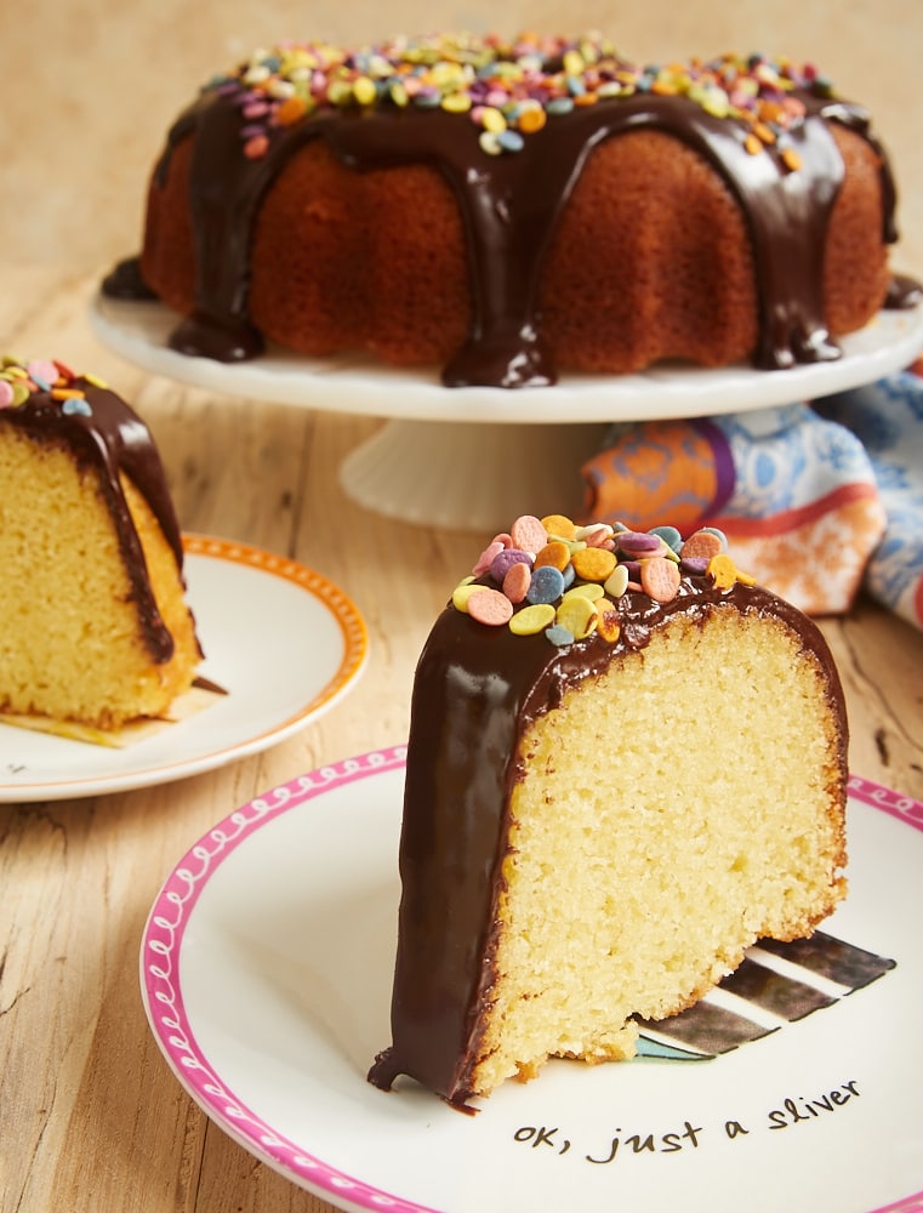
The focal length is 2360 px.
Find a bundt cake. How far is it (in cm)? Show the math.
Location: (602, 798)
Edges: (466, 1104), (718, 531)
Span in pixels = sqrt((718 - 466)^2 + (1104 - 531)^2) = 626 px
Actual span ≈ 9.5 cm
Distance from the camera = focal length * actual span / span in pixels = 2360 * 9.5 / 626 = 35.8 cm
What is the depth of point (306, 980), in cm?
36.9
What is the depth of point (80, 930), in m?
0.404
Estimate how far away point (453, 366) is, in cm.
51.6
